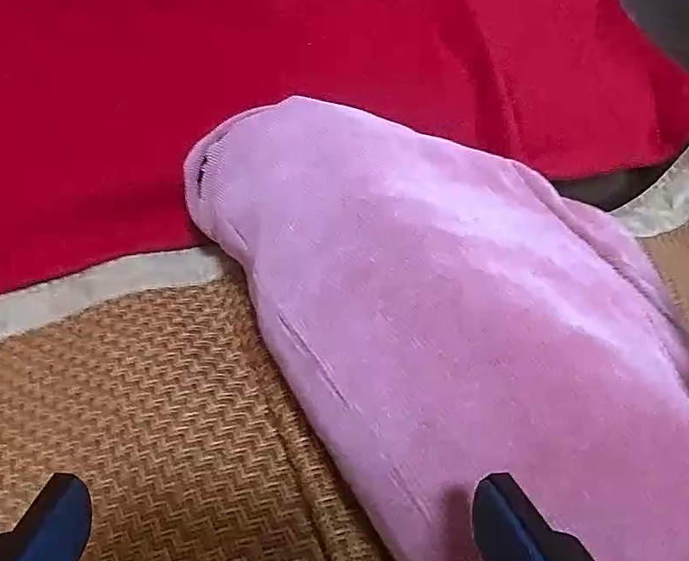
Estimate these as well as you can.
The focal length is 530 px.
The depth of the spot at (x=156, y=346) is 245 millimeters.
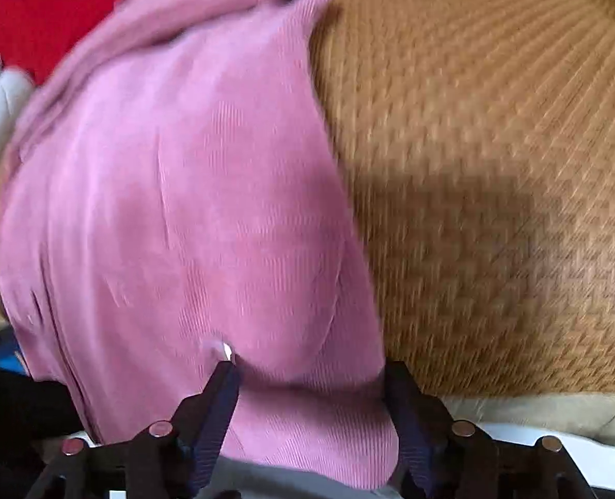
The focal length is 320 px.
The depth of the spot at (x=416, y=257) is 117 millimeters.
